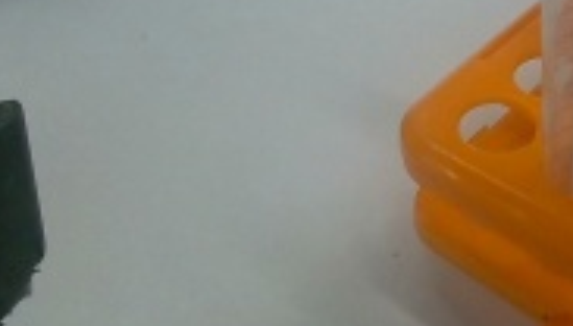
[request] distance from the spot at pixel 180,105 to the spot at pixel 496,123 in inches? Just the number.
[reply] 5.3
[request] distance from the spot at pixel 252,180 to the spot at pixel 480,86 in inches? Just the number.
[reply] 3.5
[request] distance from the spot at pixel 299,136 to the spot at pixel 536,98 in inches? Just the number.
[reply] 3.7
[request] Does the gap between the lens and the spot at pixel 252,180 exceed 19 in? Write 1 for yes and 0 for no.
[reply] 0
